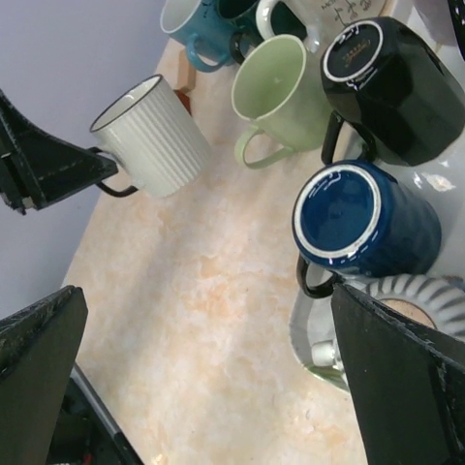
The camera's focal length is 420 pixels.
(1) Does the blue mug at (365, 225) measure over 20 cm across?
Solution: No.
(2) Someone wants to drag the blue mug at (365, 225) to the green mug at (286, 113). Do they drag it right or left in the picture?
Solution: Left.
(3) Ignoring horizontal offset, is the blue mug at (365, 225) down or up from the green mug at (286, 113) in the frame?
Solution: Down.
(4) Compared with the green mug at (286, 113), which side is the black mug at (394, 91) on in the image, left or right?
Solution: Right.
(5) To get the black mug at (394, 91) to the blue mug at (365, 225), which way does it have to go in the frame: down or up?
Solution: Down.
